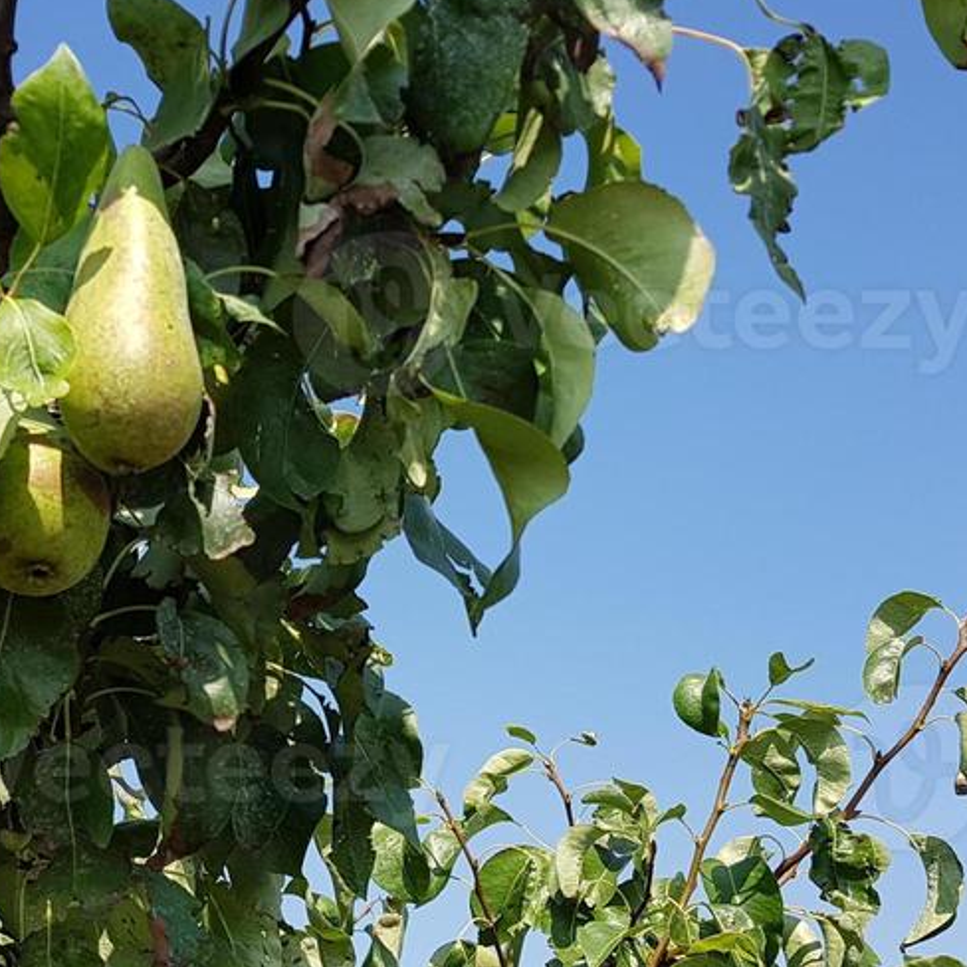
1. Let me know the depth of the green pear @ [131, 331]. Report lengths in cm. Roughly is fine.
75 cm
2. What's the end-to-end length of the green pear @ [131, 331] in cm? Roughly is fine.
10 cm
